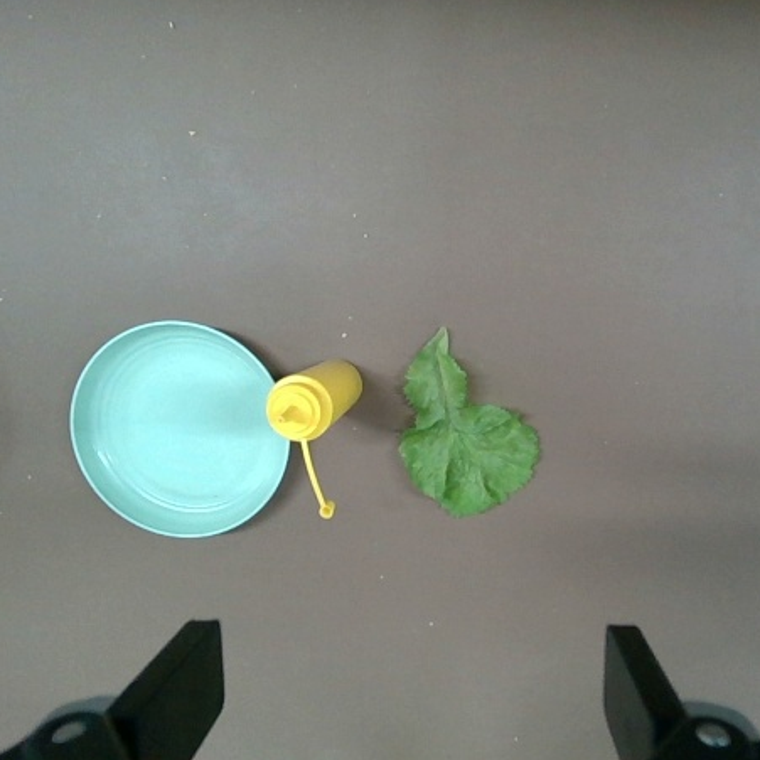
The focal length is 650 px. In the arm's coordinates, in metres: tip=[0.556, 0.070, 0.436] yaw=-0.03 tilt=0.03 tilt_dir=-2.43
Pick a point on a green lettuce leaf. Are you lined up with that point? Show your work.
Green lettuce leaf: at (470, 457)
Going straight down, the gripper lands at: (457, 403)
Offset right in the picture: about 0.011 m
Offset up in the picture: about -0.051 m
Picture right, in the arm's axes = (cos(yaw), sin(yaw)) = (cos(-0.03), sin(-0.03)) = (1.000, -0.030)
Picture up, in the arm's axes = (-sin(yaw), cos(yaw)) = (0.030, 1.000)
Move = offset right * picture right + offset up * picture up = 0.011 * (1.000, -0.030) + (-0.051) * (0.030, 1.000) = (0.009, -0.051) m
New position = tip + move = (0.556, 0.070) + (0.009, -0.051) = (0.565, 0.019) m
Length of the move = sqrt(0.009^2 + (-0.051)^2) = 0.052 m
Lined up (within 0.02 m)? 0.052 >= 0.02, so no
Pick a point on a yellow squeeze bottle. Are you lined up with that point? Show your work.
Yellow squeeze bottle: at (310, 400)
Going straight down, the gripper lands at: (457, 403)
Offset right in the picture: about -0.098 m
Offset up in the picture: about 0.023 m
Picture right, in the arm's axes = (cos(yaw), sin(yaw)) = (cos(-0.03), sin(-0.03)) = (1.000, -0.030)
Picture up, in the arm's axes = (-sin(yaw), cos(yaw)) = (0.030, 1.000)
Move = offset right * picture right + offset up * picture up = -0.098 * (1.000, -0.030) + 0.023 * (0.030, 1.000) = (-0.097, 0.026) m
New position = tip + move = (0.556, 0.070) + (-0.097, 0.026) = (0.459, 0.096) m
Length of the move = sqrt((-0.097)^2 + 0.026^2) = 0.100 m
Lined up (within 0.02 m)? 0.100 >= 0.02, so no
